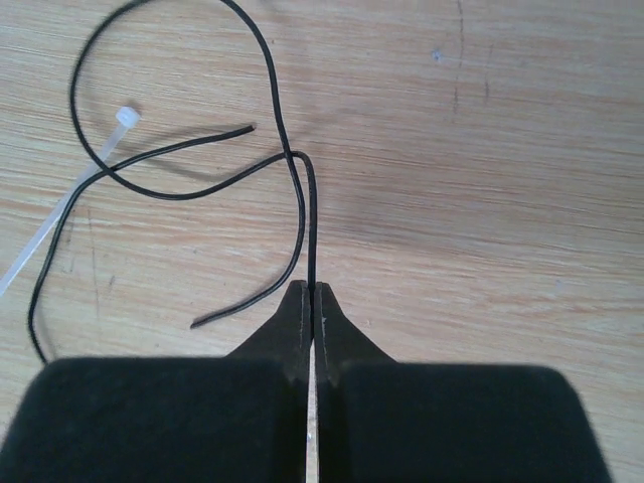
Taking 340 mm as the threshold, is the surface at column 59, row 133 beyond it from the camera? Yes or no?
no
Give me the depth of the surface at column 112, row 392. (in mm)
~32 mm
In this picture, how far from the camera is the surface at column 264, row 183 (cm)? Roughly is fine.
~18 cm
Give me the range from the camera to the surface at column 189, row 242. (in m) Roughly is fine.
~0.18 m
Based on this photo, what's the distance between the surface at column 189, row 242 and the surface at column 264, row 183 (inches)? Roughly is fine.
~2 in
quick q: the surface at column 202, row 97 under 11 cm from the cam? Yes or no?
no
